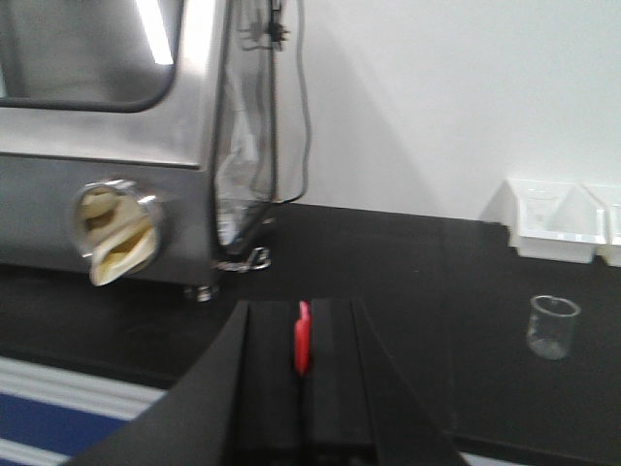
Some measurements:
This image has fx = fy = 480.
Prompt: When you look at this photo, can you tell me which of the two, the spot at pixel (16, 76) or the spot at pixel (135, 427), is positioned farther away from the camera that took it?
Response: The spot at pixel (16, 76) is the farther one.

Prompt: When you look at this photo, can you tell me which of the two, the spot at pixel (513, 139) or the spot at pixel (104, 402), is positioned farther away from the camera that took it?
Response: The spot at pixel (513, 139) is the farther one.

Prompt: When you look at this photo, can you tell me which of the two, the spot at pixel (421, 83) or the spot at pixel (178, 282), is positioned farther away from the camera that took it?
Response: The spot at pixel (421, 83) is the farther one.

